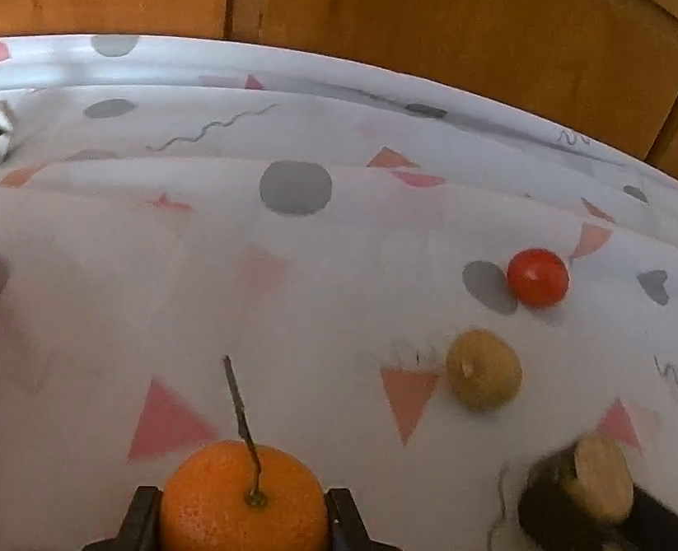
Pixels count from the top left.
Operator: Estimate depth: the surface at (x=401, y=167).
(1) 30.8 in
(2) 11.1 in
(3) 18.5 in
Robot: (2)
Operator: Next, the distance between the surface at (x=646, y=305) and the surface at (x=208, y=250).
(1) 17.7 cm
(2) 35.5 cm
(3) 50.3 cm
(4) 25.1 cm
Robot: (4)
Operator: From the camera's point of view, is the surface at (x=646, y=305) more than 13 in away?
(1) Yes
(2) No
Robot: (2)
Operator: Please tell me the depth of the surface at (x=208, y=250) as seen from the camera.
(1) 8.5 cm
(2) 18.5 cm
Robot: (2)
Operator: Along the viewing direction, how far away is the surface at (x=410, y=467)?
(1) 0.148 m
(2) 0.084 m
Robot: (1)
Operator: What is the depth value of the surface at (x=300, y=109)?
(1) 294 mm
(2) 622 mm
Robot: (1)
